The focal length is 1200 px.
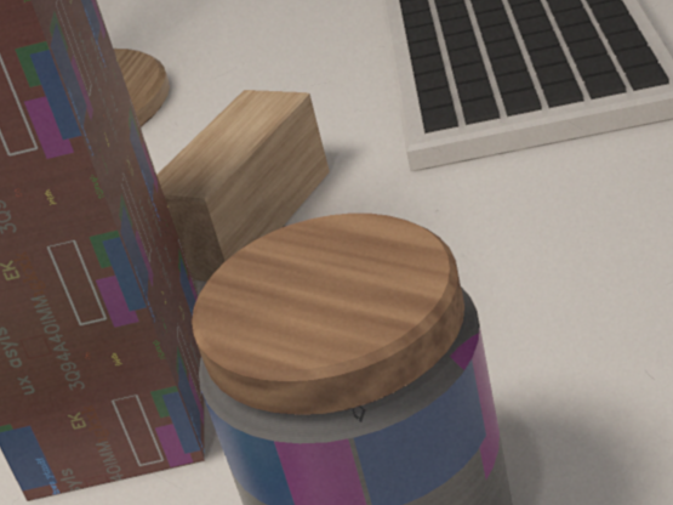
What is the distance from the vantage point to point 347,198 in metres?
0.544

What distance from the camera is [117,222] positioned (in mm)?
366

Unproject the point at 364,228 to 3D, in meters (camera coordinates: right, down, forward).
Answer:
(0.008, -0.007, 0.341)

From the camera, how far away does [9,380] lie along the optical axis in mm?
391

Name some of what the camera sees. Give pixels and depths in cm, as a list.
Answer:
- box (22, 191): 35.4 cm
- jar (355, 414): 30.1 cm
- block (243, 175): 50.2 cm

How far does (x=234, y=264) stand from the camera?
0.340m

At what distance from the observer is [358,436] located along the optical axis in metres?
0.300

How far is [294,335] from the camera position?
1.005 ft

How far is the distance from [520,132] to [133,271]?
0.228 m

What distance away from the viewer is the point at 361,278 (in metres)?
0.321

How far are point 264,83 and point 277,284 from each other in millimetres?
353

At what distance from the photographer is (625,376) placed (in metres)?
0.410

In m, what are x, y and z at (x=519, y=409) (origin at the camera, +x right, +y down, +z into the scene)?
(0.062, 0.053, 0.407)
